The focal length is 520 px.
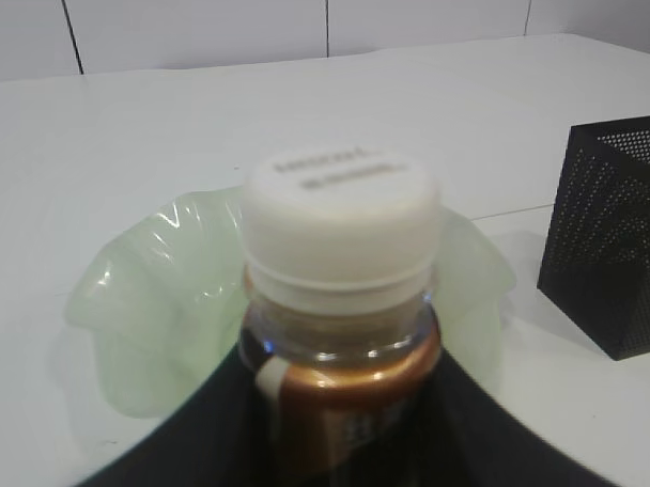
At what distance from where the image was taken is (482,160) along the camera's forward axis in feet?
1.711

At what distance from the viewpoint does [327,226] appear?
0.075 meters

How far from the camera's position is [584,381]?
0.905ft

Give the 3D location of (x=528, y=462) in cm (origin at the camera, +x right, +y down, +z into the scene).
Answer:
(2.7, 2.9, 7.0)

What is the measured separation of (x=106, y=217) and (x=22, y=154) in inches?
7.79

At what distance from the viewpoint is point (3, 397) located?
0.906 ft

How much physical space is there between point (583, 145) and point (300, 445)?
0.251 meters

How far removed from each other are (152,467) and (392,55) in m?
0.922

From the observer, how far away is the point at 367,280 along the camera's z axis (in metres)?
0.077

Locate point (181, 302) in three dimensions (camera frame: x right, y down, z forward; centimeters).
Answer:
(-8.5, 3.5, 31.3)

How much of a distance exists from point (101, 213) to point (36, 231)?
4.9cm

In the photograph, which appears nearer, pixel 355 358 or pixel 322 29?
pixel 355 358

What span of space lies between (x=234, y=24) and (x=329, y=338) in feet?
2.827

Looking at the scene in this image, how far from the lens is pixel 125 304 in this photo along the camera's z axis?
0.273 meters

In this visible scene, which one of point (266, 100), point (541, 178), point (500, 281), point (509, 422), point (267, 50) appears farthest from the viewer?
point (267, 50)

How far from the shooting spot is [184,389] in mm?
257

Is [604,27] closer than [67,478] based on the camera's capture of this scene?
No

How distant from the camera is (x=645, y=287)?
26.5 cm

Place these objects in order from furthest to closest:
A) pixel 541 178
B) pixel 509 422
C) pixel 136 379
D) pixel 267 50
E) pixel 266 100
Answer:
pixel 267 50 > pixel 266 100 > pixel 541 178 > pixel 136 379 > pixel 509 422

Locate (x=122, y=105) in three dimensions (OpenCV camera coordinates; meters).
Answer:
(-0.269, -0.184, 0.702)

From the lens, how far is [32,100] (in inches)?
28.55

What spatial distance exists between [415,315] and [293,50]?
34.52 inches

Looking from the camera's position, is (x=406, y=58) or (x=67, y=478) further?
(x=406, y=58)
